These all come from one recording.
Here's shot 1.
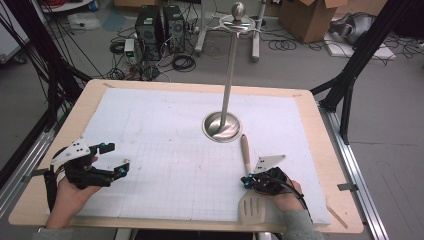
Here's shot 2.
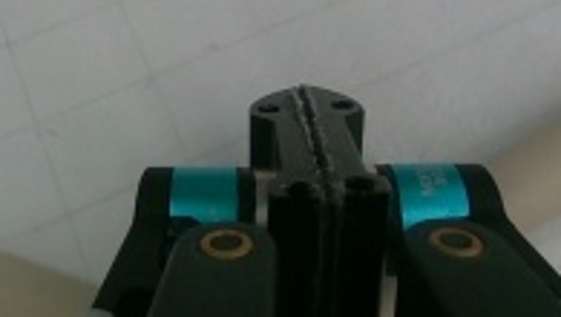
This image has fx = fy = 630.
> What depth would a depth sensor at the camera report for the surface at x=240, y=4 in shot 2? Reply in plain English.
Somewhere near 126 mm.
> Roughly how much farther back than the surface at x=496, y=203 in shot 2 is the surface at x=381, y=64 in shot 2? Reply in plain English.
41 mm behind.
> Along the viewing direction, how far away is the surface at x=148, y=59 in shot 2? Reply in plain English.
It's roughly 121 mm from the lens.
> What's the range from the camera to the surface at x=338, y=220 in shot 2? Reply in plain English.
76 mm or so.
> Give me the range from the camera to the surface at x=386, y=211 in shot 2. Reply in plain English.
Maybe 77 mm.
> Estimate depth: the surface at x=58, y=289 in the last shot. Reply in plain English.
The camera is 90 mm from the surface at x=58, y=289 in the last shot.
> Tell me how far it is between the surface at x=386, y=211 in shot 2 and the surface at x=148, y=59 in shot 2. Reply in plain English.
Best guess: 64 mm.
